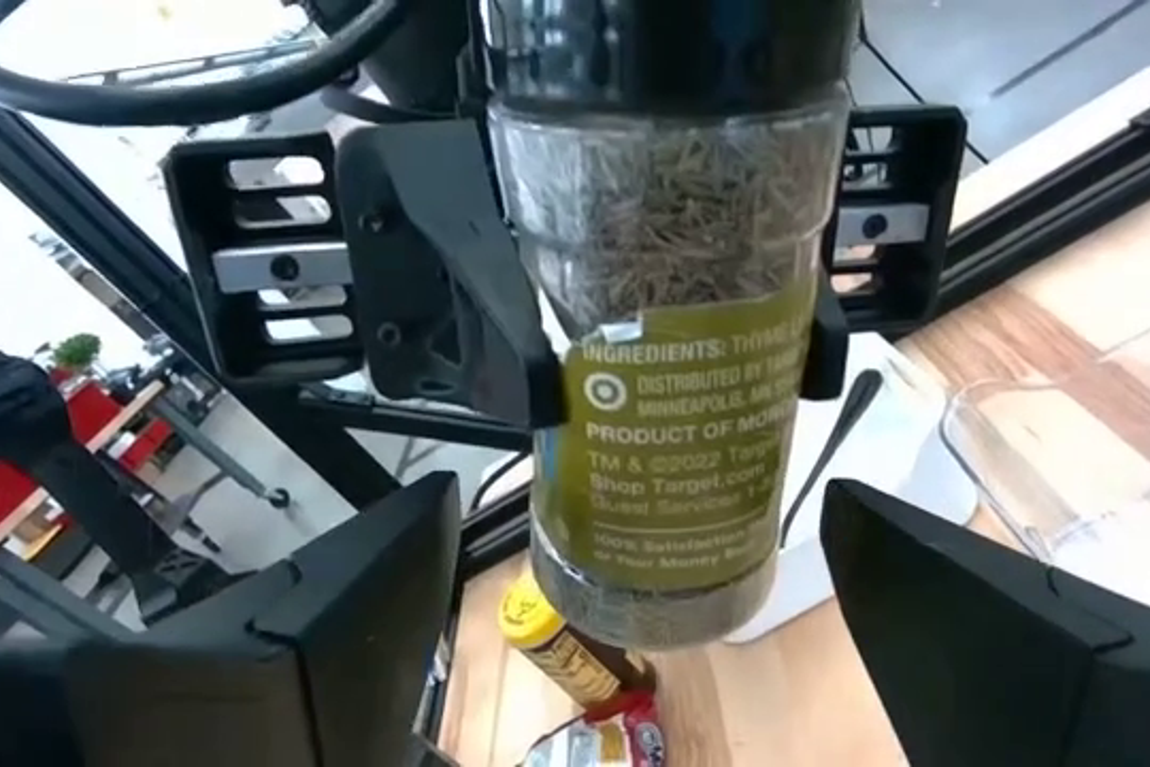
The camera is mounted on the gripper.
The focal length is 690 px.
Give me the width of the yellow-green label near (661, 457), please. I need it in meters. About 0.031 m.
